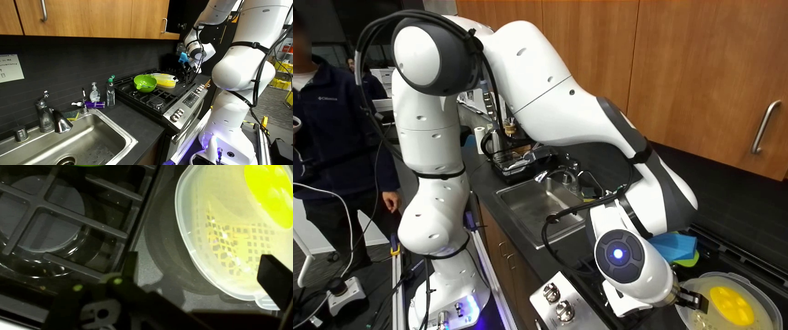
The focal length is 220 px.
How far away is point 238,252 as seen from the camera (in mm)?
224

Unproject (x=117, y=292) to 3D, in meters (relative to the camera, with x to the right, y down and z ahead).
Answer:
(-0.014, 0.021, 0.108)

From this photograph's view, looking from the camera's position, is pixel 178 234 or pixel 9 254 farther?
pixel 178 234

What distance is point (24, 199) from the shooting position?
0.288 m

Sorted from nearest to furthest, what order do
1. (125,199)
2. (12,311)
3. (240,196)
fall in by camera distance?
(240,196), (12,311), (125,199)

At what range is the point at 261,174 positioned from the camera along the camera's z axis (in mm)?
236

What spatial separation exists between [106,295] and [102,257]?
0.203m

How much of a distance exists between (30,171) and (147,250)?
18.9 centimetres

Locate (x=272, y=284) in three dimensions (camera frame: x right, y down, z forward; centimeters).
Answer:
(8.0, 2.4, 13.9)

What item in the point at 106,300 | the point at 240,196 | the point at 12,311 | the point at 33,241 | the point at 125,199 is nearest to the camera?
the point at 106,300

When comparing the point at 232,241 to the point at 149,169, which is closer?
the point at 232,241

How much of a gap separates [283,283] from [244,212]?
4.53 inches

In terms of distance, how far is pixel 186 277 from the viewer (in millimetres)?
309

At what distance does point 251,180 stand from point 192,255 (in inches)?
4.03

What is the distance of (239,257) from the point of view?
22.3cm

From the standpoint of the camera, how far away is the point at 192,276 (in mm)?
311

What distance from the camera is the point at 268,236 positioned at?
227mm

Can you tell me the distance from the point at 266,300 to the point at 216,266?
8.1cm

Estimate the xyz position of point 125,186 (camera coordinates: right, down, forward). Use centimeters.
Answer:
(-3.1, -9.0, 33.4)

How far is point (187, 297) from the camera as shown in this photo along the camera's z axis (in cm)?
30.3

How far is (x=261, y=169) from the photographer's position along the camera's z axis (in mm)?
240

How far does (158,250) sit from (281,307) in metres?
0.192

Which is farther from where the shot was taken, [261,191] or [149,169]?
[149,169]
